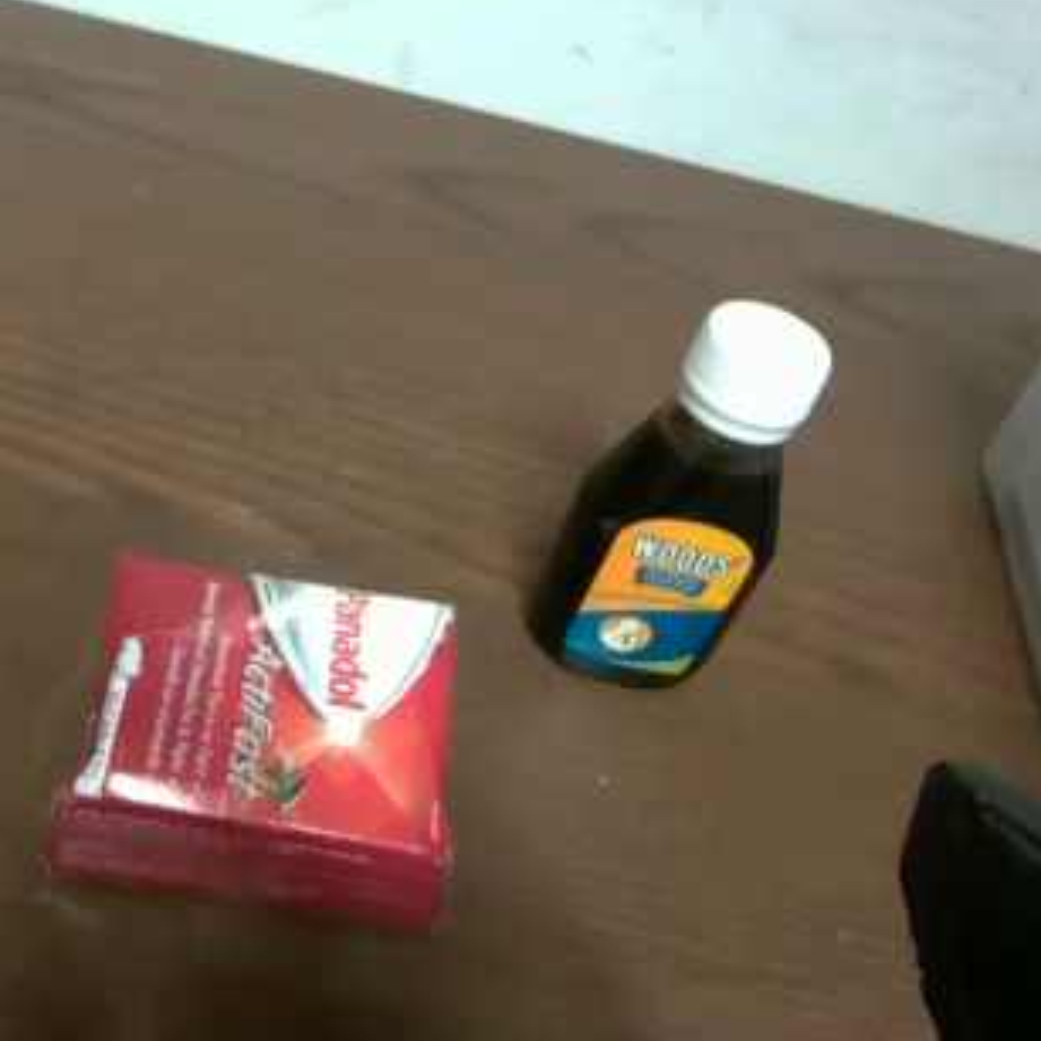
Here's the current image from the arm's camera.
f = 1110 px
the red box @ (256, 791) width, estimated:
7.7 centimeters.
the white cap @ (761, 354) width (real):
2.9 centimeters.
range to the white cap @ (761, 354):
25.1 centimeters.
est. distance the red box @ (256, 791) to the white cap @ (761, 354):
14.8 centimeters.
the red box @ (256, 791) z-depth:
23.1 centimeters.
